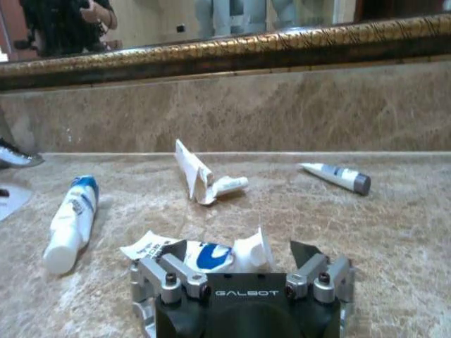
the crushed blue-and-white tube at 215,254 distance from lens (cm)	22.6
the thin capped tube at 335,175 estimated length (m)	0.090
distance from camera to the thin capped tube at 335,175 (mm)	348
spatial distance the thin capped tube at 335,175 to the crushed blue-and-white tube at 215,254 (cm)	22.2
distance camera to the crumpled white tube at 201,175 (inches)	13.0
